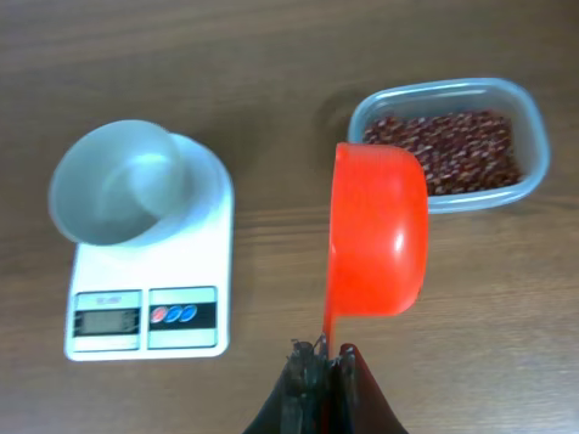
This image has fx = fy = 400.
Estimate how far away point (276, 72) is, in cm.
47.1
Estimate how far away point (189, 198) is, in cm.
36.4
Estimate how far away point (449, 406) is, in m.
0.335
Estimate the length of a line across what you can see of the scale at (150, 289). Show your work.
Physical size ≈ 15.6 cm
Edge pixels: (78, 245), (230, 251)
Apparent size = √((230 − 78)² + (251 − 245)²) = 152 px
